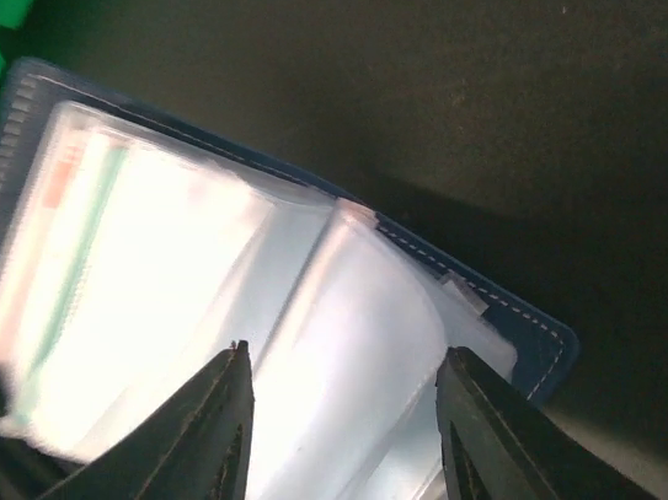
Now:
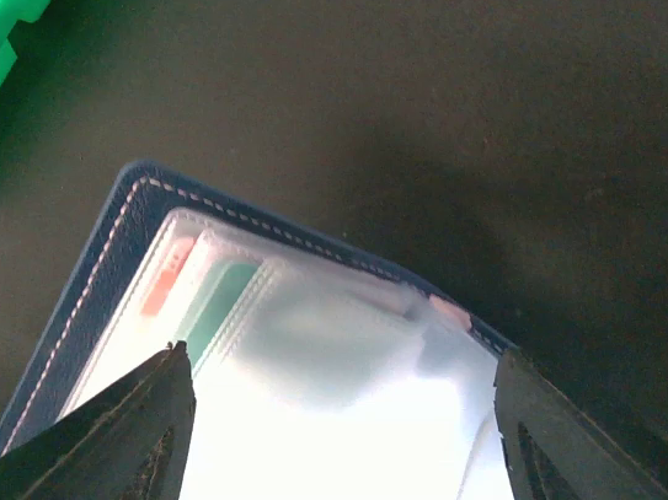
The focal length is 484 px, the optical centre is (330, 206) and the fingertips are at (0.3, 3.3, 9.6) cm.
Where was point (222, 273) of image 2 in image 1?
[117, 161]
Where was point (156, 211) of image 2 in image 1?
[52, 106]
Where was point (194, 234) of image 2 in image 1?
[89, 126]
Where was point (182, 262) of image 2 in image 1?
[80, 154]
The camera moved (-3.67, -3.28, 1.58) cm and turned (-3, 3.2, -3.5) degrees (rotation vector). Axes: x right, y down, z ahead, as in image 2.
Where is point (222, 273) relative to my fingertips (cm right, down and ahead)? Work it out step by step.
Match in image 1: (117, 161)
Lens distortion: small
Corrected for the turn = (117, 161) rotated by (3, -3.2, 3.5) degrees = (86, 119)
Disparity in y = 119 - 273 = -154 px
Pixels from centre = 119 - 206 = -87 px
Depth = (focal length · move down - pixels from centre · move ahead) / disparity = (484 · (-3.28) - (-87) · 1.58) / (-154) = (-1587.52 - (-137.46)) / (-154) = -1450.06 / (-154) = 9.4 cm
Right of the camera = (x - centre x) · depth / focal length = (222 - 330) · 9.4 / 484 = -2.1 cm
Down from the camera = (y - centre y) · depth / focal length = (273 - 206) · 9.4 / 484 = 1.3 cm
From the fingertips = (right, down, depth) - fingertips = (-2.1, 1.3, 9.4) - (0.3, 3.3, 9.6) = (-2.4, -2.0, -0.2) cm
Between the fingers? no
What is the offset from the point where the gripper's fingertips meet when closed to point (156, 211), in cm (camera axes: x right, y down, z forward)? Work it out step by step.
Match in image 1: (52, 106)
Lens distortion: small
Corrected for the turn = (52, 106) rotated by (3, -3.2, 3.5) degrees = (19, 57)
Disparity in y = 57 - 211 = -154 px
Pixels from centre = 57 - 206 = -149 px
Depth = (focal length · move down - pixels from centre · move ahead) / disparity = (484 · (-3.28) - (-149) · 1.58) / (-154) = (-1587.52 - (-235.42)) / (-154) = -1352.1 / (-154) = 8.8 cm
Right of the camera = (x - centre x) · depth / focal length = (156 - 330) · 8.8 / 484 = -3.2 cm
Down from the camera = (y - centre y) · depth / focal length = (211 - 206) · 8.8 / 484 = 0.1 cm
From the fingertips = (right, down, depth) - fingertips = (-3.2, 0.1, 8.8) - (0.3, 3.3, 9.6) = (-3.5, -3.2, -0.8) cm
Between the fingers? no
